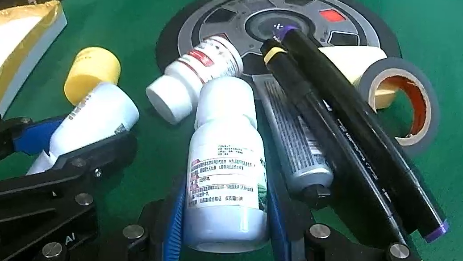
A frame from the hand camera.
1. Does the white medicine bottle seen at (226, 184) fit in 6 cm of space side to side?
A) No B) Yes
B)
2. Let me check the distance from the white medicine bottle seen at (226, 184) to the tape roll seen at (395, 73).
A) 43.2 cm B) 12.0 cm C) 22.8 cm D) 81.8 cm
B)
